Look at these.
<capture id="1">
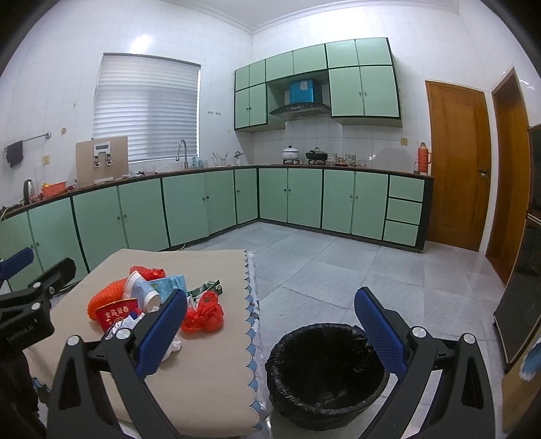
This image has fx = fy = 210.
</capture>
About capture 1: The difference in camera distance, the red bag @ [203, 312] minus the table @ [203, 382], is 10.4 cm.
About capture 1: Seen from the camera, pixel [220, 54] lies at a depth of 231.7 cm.
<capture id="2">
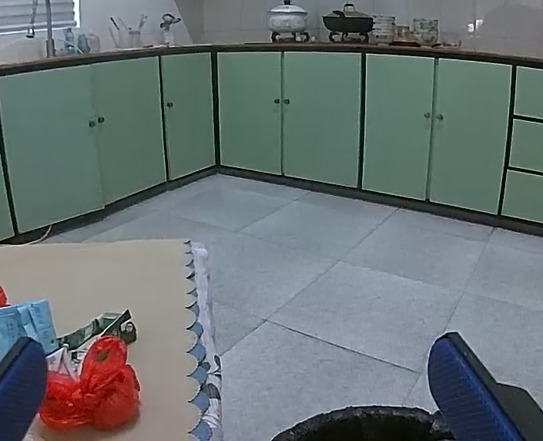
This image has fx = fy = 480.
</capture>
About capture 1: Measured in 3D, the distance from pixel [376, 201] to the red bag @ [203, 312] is 204.0 cm.
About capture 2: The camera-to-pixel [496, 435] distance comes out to 8.2 cm.
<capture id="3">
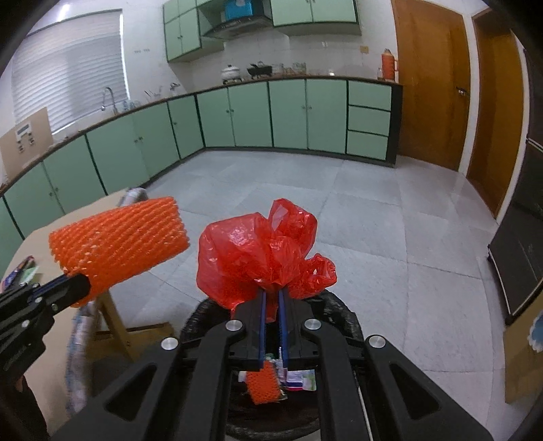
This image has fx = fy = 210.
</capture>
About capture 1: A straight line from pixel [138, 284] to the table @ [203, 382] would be 23.5 cm long.
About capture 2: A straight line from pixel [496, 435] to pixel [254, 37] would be 327.2 cm long.
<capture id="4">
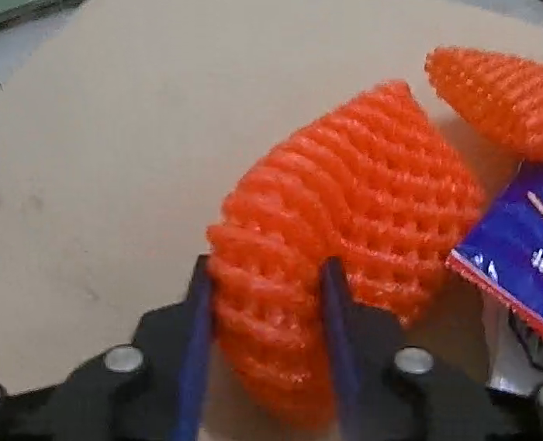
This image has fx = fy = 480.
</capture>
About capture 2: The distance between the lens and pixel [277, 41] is 260.1 cm.
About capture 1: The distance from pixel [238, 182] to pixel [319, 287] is 168.7 cm.
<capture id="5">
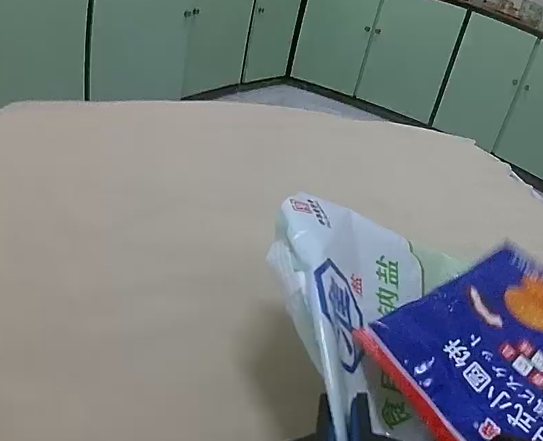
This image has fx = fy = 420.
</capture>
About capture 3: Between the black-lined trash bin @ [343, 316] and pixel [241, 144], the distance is 219.3 cm.
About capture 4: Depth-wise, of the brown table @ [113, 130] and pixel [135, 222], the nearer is pixel [135, 222].
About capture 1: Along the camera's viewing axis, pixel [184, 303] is 10.9 cm out.
